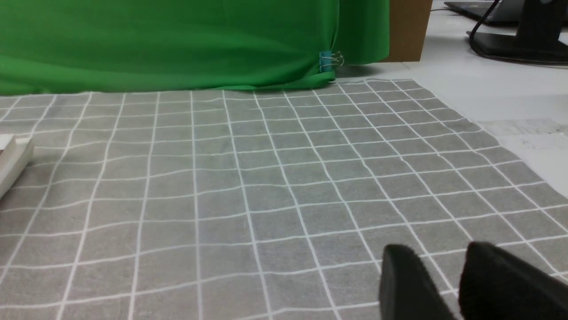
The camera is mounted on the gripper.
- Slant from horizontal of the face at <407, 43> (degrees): 90°
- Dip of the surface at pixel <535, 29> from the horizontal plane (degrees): 88°
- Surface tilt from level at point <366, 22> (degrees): 84°
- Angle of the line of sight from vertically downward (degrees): 59°
